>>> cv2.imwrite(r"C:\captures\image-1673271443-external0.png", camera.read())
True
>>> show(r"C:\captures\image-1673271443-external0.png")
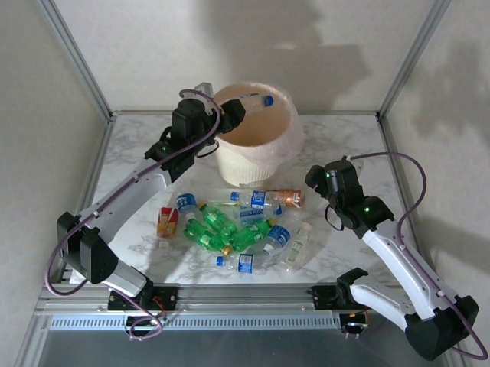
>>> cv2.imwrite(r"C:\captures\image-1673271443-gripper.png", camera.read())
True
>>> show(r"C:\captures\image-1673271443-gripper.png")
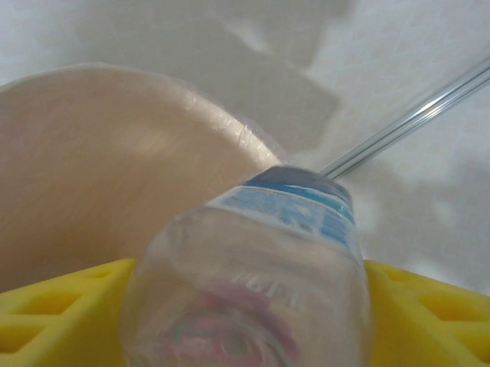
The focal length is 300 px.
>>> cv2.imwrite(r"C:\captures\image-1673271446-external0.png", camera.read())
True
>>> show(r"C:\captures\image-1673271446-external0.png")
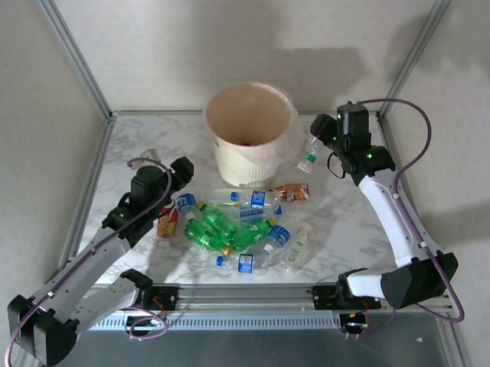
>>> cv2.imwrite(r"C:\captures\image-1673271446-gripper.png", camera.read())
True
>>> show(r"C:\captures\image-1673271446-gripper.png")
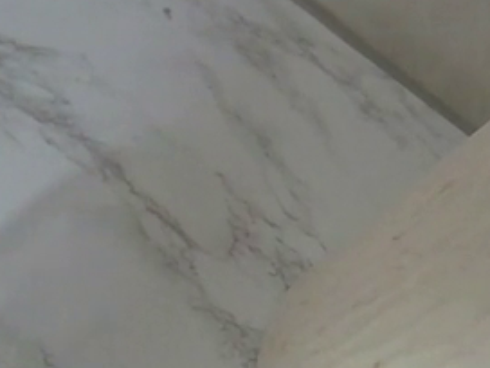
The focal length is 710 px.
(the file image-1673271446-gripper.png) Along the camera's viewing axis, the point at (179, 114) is 0.43 m out.
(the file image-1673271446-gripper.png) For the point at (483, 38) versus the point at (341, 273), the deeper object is the point at (483, 38).
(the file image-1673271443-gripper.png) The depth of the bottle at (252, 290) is 0.07 m.
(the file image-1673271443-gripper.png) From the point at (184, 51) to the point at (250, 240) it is 0.40 m.
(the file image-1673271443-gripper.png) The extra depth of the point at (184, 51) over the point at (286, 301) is 0.35 m.
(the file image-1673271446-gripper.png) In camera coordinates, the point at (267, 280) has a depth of 0.41 m.
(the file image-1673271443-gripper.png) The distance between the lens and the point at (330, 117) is 0.62 m.
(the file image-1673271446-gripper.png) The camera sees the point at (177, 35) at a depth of 0.46 m.
